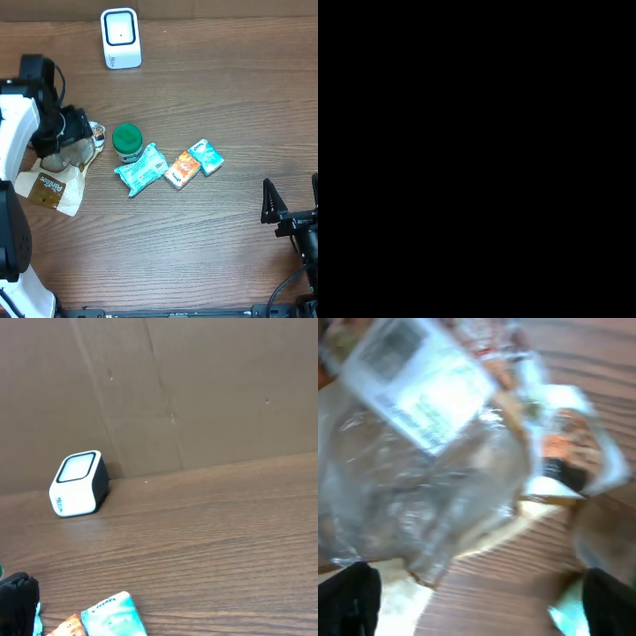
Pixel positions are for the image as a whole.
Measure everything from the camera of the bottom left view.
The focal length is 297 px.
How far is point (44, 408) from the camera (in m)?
0.656
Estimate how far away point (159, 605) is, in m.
0.328
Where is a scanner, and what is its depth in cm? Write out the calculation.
Pixel: (78, 484)
Opposite edges: (49, 491), (109, 477)
Span in the image = √((109 − 49)² + (491 − 477)²) = 62 px
Real span ≈ 12.0 cm
Depth = focal length × real span / span in the image = 297 × 12.0 / 62 = 57.5 cm
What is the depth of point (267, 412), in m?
0.567
